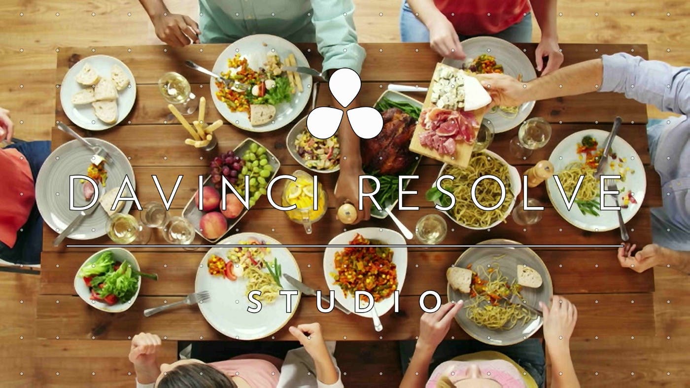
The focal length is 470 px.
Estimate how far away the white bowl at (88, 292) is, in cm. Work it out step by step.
Endpoints: (73, 280), (141, 280)
Real span ≈ 18.7 cm
Apparent span = 141 − 73 = 68 px
Distance from the camera = focal length × real span / apparent span = 470 × 18.7 / 68 = 129.2 cm
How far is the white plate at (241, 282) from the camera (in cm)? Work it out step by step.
Endpoints: (247, 232), (247, 340)
Real span ≈ 29.6 cm
Apparent span = 340 − 232 = 108 px
Distance from the camera = focal length × real span / apparent span = 470 × 29.6 / 108 = 128.8 cm
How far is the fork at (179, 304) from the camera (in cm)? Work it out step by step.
Endpoints: (143, 312), (209, 294)
Real span ≈ 18.8 cm
Apparent span = √((209 − 143)² + (312 − 294)²) = 68 px
Distance from the camera = focal length × real span / apparent span = 470 × 18.8 / 68 = 129.9 cm
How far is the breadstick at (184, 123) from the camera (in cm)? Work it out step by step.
Endpoints: (169, 104), (199, 140)
Real span ≈ 12.5 cm
Apparent span = √((199 − 169)² + (140 − 104)²) = 47 px
Distance from the camera = focal length × real span / apparent span = 470 × 12.5 / 47 = 125.0 cm
